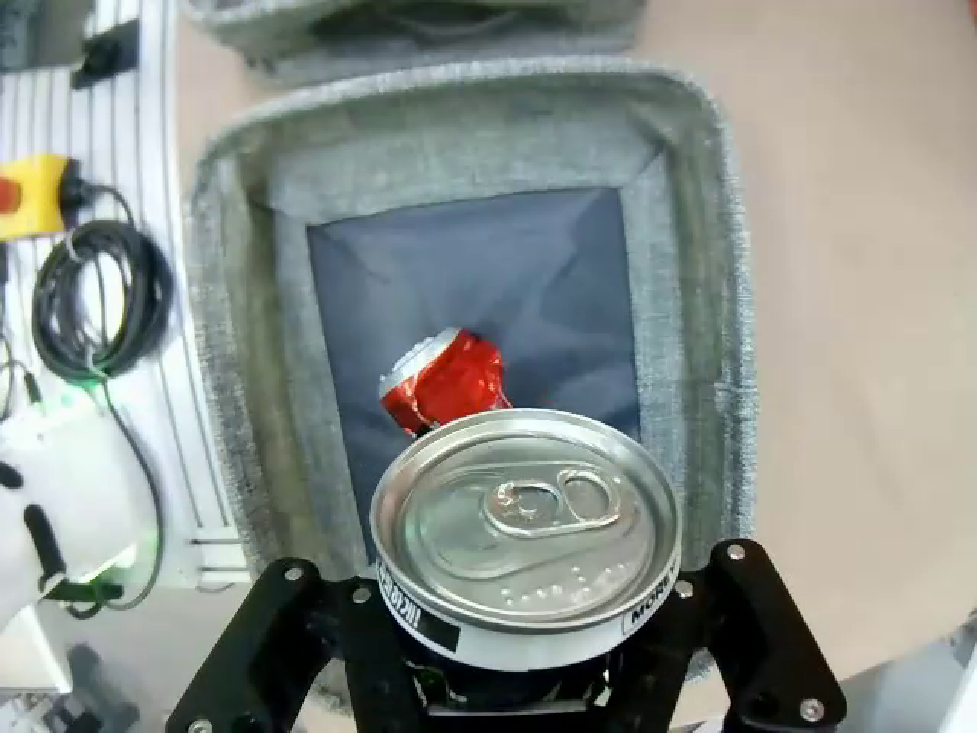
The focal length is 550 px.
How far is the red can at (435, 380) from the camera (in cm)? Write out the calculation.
Physical span ≈ 5.8 cm
Edges: (381, 397), (501, 361)
Apparent span = √((501 - 381)² + (397 - 361)²) = 125 px
Depth = focal length × physical span / apparent span = 550 × 5.8 / 125 = 25.5 cm
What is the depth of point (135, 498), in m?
0.41
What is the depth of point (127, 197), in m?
0.40
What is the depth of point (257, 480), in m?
0.22
